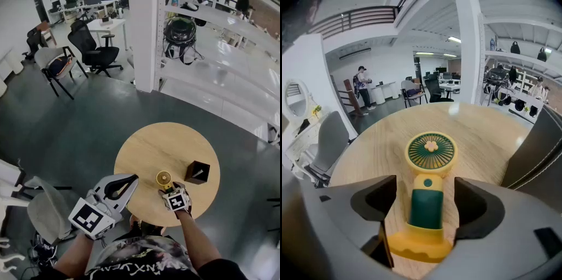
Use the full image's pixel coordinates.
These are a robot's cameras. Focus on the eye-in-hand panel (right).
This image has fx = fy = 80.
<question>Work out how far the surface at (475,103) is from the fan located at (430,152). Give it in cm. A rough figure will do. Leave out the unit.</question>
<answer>135</answer>
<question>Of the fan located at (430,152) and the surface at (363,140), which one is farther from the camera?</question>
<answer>surface at (363,140)</answer>
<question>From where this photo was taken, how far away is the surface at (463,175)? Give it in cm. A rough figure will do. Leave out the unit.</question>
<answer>12</answer>
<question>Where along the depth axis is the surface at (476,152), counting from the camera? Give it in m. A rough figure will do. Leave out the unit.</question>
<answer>0.15</answer>
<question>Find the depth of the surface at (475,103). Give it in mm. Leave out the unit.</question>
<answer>1056</answer>
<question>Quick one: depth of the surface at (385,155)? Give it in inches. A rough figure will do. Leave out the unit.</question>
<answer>7</answer>
